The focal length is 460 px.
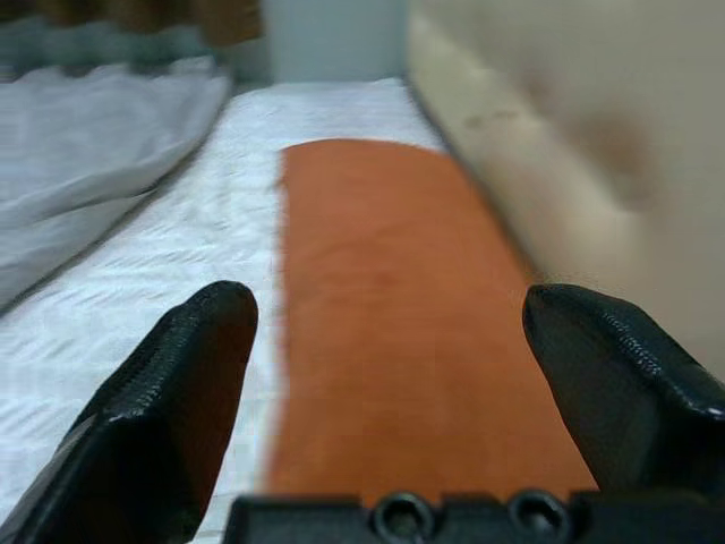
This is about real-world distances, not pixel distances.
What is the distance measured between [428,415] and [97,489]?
0.706 ft

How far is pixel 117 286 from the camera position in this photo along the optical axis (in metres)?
0.483

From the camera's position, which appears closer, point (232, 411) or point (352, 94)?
point (232, 411)

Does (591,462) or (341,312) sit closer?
(591,462)

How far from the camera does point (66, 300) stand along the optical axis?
18.17 inches

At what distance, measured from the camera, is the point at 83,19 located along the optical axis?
870 millimetres

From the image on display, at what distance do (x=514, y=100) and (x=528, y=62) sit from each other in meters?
0.042

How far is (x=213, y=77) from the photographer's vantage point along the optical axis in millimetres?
937

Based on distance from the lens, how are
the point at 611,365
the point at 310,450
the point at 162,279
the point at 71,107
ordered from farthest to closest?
1. the point at 71,107
2. the point at 162,279
3. the point at 310,450
4. the point at 611,365

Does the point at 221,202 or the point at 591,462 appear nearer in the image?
the point at 591,462

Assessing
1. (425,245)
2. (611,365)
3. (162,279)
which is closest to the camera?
(611,365)

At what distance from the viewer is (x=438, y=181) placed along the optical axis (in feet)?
1.569

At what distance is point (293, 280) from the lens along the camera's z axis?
1.215ft

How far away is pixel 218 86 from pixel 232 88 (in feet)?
0.196

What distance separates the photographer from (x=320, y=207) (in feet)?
1.424

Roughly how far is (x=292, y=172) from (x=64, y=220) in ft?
0.854

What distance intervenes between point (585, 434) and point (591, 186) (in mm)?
333

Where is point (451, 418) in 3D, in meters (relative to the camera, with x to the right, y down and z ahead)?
(0.049, 0.082, 0.250)

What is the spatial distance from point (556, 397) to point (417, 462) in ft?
0.531

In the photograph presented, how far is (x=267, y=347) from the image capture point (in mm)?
422

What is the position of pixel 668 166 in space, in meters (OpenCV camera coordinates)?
(0.191, -0.064, 0.283)

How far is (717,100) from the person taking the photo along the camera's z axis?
248mm

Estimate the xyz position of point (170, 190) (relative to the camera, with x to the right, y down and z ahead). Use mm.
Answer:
(-274, -110, 652)
